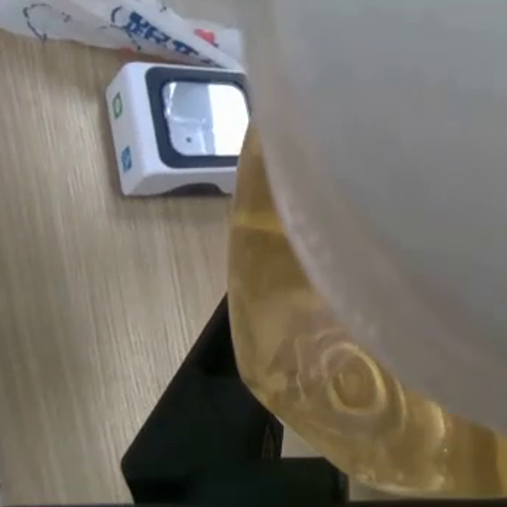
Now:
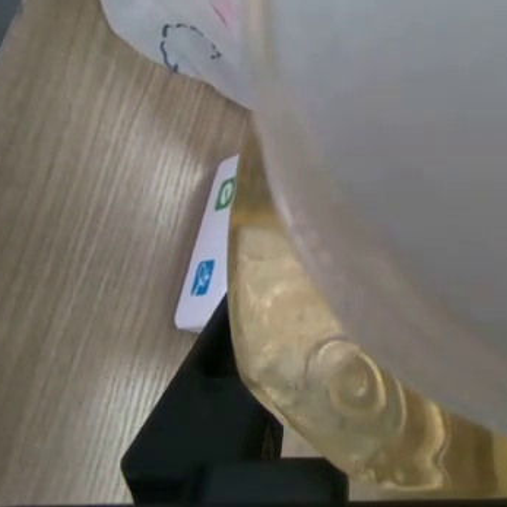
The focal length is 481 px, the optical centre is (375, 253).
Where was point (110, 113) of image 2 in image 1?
[19, 82]
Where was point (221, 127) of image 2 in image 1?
[95, 67]
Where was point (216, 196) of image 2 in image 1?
[112, 109]
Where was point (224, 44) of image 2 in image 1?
[71, 9]
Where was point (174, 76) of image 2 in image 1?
[46, 42]
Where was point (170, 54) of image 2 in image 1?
[36, 28]
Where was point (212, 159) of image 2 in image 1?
[100, 91]
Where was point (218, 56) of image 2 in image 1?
[68, 18]
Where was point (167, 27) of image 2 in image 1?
[25, 9]
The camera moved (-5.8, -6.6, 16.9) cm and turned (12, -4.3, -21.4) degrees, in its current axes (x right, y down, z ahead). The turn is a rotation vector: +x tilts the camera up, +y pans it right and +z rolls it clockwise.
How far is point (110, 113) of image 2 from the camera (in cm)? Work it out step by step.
Same point in image 1: (19, 82)
Lens distortion: small
With the camera's turn undone = (19, 82) rotated by (-12, 4.3, 21.4) degrees = (152, 95)
Disparity in x = 152 - 110 = 42 px
Pixels from centre = 152 - 375 = -223 px
Depth = (focal length × move right - pixels from centre × move ahead) / disparity = (481 × (-5.8) - (-223) × 16.9) / 42 = (-2789.8 - (-3768.7)) / 42 = 978.9 / 42 = 23.3 cm
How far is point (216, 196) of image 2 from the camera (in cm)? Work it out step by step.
Same point in image 1: (112, 109)
Lens distortion: small
With the camera's turn undone = (112, 109) rotated by (-12, 4.3, 21.4) degrees = (215, 143)
Disparity in y = 143 - 196 = -53 px
Pixels from centre = 143 - 253 = -110 px
Depth = (focal length × move down - pixels from centre × move ahead) / disparity = (481 × (-6.6) - (-110) × 16.9) / (-53) = (-3174.6 - (-1859)) / (-53) = -1315.6 / (-53) = 24.8 cm
